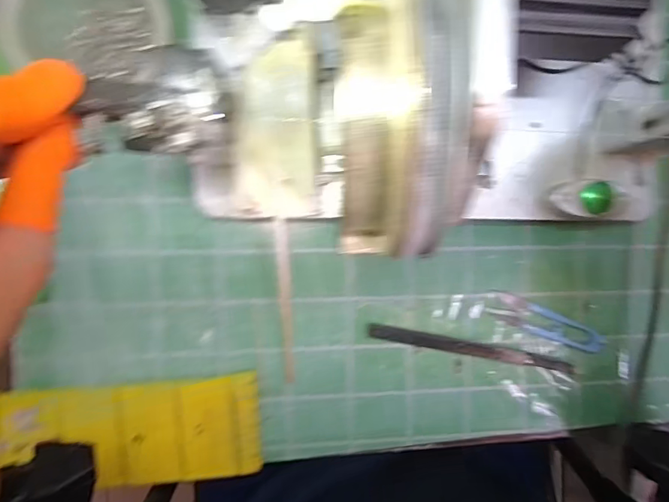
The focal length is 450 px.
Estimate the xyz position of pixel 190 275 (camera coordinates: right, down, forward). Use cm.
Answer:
(-10.5, 1.9, 35.2)

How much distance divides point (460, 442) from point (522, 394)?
0.217 ft

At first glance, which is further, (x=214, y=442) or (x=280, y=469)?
(x=280, y=469)

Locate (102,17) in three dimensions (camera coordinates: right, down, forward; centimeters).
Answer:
(-15.7, -16.1, 33.8)

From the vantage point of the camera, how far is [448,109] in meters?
0.142

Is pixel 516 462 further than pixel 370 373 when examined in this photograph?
Yes

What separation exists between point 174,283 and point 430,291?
0.644ft

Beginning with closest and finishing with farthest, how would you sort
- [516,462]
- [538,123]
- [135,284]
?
[538,123] → [135,284] → [516,462]

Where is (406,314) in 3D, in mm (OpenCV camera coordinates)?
(60, 51, 355)

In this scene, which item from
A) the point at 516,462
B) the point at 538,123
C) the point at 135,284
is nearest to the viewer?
the point at 538,123

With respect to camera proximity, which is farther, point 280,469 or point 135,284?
point 280,469

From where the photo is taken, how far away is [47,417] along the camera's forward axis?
0.347 m

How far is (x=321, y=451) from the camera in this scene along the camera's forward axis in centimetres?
35.8

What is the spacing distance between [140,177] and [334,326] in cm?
17.9

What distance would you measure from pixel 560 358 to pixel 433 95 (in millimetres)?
286

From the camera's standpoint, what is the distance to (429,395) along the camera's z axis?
1.160ft

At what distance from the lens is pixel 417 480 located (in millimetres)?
431

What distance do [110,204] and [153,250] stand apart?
4.3 centimetres

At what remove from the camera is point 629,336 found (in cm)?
34.2

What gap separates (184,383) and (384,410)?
154 millimetres

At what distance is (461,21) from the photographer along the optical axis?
14.1 cm

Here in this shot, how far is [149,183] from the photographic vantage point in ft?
1.141

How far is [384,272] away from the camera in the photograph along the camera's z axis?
353 millimetres
